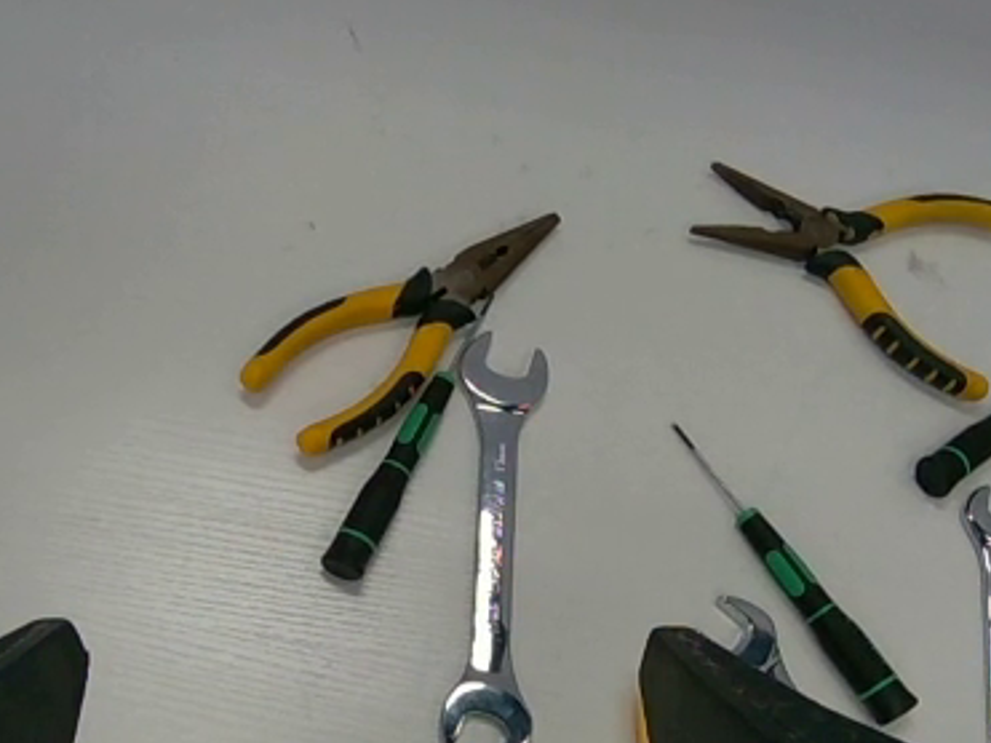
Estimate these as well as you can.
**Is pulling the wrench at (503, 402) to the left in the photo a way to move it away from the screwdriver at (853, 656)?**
yes

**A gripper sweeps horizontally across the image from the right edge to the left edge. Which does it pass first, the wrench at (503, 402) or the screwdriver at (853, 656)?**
the screwdriver

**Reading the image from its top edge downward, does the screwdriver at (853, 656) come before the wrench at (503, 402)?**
no

